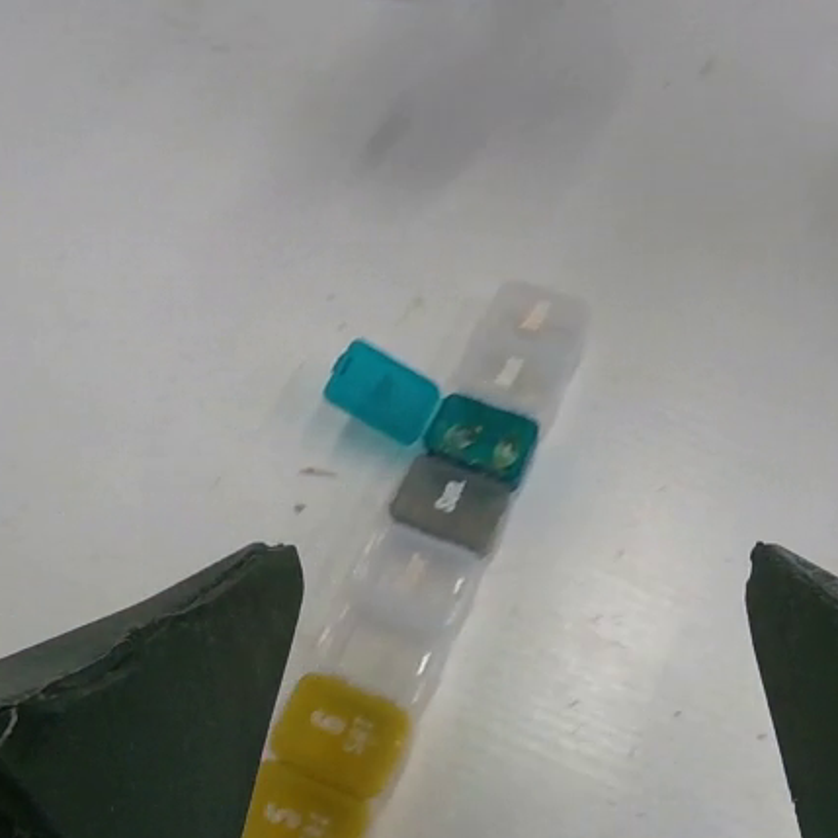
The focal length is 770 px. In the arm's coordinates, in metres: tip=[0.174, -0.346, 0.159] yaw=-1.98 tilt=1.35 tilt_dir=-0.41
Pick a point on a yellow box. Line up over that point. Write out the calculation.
Yellow box: pixel (303, 831)
Spot straight below the gripper: (523, 696)
Gap right in the picture ~ -0.066 m
Gap up in the picture ~ -0.046 m
Picture right, in the arm's axes = (cos(yaw), sin(yaw)) = (cos(-1.98), sin(-1.98)) = (-0.398, -0.917)
Picture up, in the arm's axes = (-sin(yaw), cos(yaw)) = (0.917, -0.398)
Move = gap right * picture right + gap up * picture up = -0.066 * (-0.398, -0.917) + (-0.046) * (0.917, -0.398) = (-0.016, 0.079) m
Goal = tip + move = (0.174, -0.346) + (-0.016, 0.079) = (0.158, -0.267) m
Length of the move = sqrt((-0.016)**2 + 0.079**2) = 0.081 m
Lined up already (within 0.02 m)? 0.081 >= 0.02, so no
